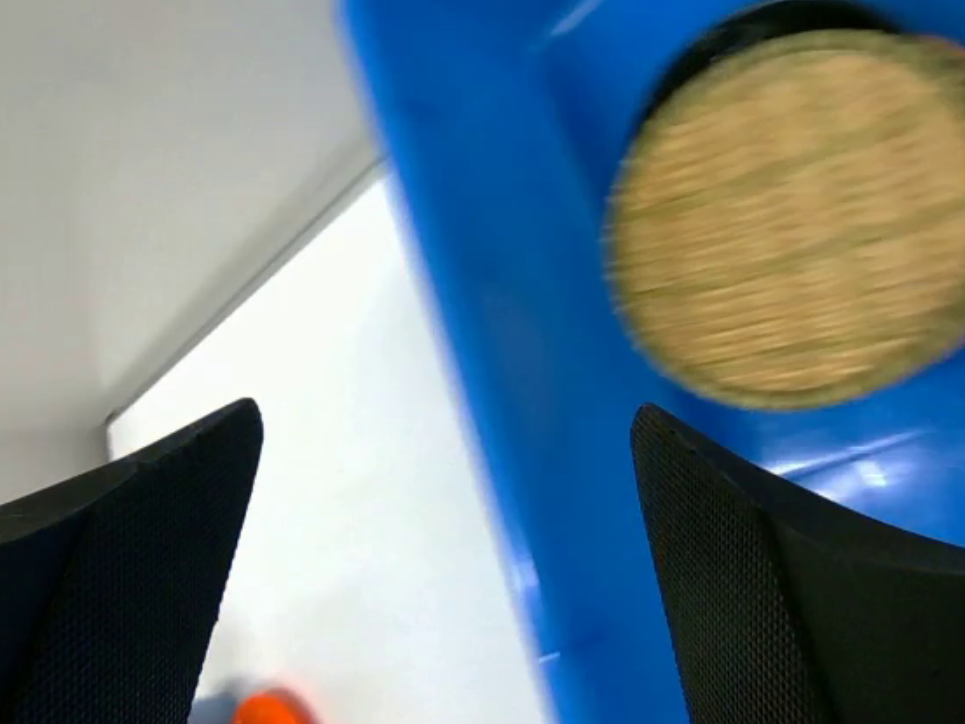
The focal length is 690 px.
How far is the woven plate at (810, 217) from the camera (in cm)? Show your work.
Physical span ≈ 17.7 cm
Edge pixels: (809, 34), (809, 405)
Span in the image = 405 - 34 = 371 px
Distance = focal length * physical span / span in the image = 690 * 17.7 / 371 = 32.9 cm
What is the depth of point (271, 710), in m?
0.63
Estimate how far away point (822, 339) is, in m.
0.31
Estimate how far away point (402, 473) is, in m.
0.55
